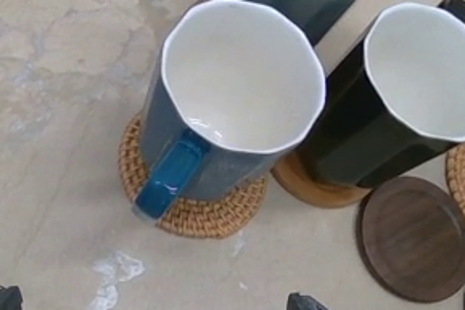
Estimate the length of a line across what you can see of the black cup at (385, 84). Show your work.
Physical span ≈ 7.6 cm
Opposite edges: (361, 37), (425, 161)
Span in the image = √((425 − 361)² + (161 − 37)²) = 140 px
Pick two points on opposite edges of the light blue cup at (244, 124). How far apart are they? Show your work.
Physical span ≈ 7.6 cm
Opposite edges: (148, 95), (299, 141)
Span in the image = √((299 − 148)² + (141 − 95)²) = 158 px
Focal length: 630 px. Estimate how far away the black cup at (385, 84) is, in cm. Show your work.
Depth = focal length × physical span / span in the image = 630 × 7.6 / 140 = 34.2 cm
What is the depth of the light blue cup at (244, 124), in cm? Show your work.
Depth = focal length × physical span / span in the image = 630 × 7.6 / 158 = 30.3 cm
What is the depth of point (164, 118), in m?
0.30
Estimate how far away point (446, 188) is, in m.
0.46
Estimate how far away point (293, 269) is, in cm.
40.8
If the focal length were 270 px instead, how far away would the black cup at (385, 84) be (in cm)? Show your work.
Depth = focal length × physical span / span in the image = 270 × 7.6 / 140 = 14.7 cm
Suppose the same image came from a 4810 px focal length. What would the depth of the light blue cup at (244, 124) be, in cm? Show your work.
Depth = focal length × physical span / span in the image = 4810 × 7.6 / 158 = 231.4 cm
